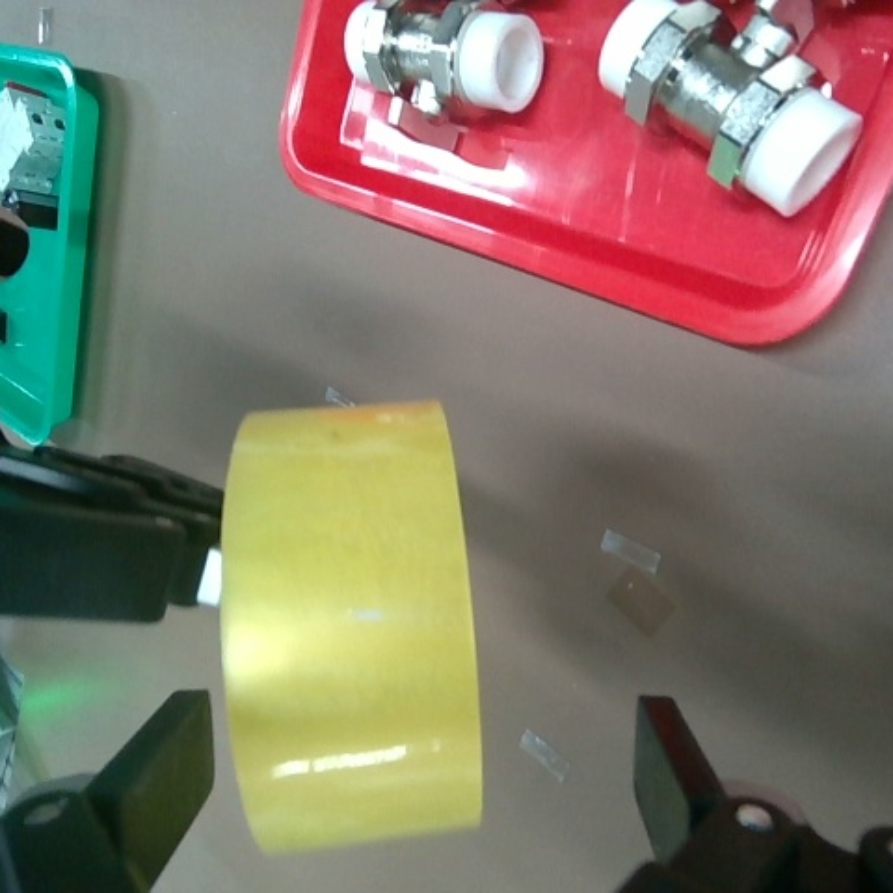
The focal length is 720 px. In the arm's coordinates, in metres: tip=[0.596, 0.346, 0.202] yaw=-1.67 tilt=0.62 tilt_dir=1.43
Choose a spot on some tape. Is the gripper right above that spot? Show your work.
Tape: pixel (348, 627)
Spot straight below the gripper: (431, 711)
Error right in the picture ≈ -0.010 m
Error up in the picture ≈ 0.023 m
Picture right, in the arm's axes = (cos(yaw), sin(yaw)) = (cos(-1.67), sin(-1.67)) = (-0.099, -0.995)
Picture up, in the arm's axes = (-sin(yaw), cos(yaw)) = (0.995, -0.099)
Move = error right × picture right + error up × picture up = -0.010 × (-0.099, -0.995) + 0.023 × (0.995, -0.099) = (0.024, 0.008) m
Goal = tip + move = (0.596, 0.346) + (0.024, 0.008) = (0.620, 0.354) m
Distance to move = √(0.024² + 0.008²) = 0.025 m
Lined up (within 0.02 m)? 0.025 ≥ 0.02, so no
